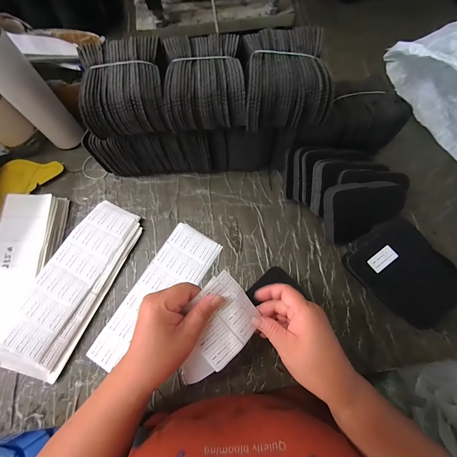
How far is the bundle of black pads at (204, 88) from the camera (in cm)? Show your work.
Opposite edges: (204, 36), (204, 130)
Actual span: about 14.1 cm
Span in the image = 130 - 36 = 94 px
Focal length: about 240 px
Depth = focal length * actual span / span in the image = 240 * 14.1 / 94 = 36.0 cm
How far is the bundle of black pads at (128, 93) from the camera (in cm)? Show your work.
Opposite edges: (123, 38), (123, 135)
Actual span: about 14.6 cm
Span in the image = 135 - 38 = 97 px
Depth = focal length * actual span / span in the image = 240 * 14.6 / 97 = 36.1 cm
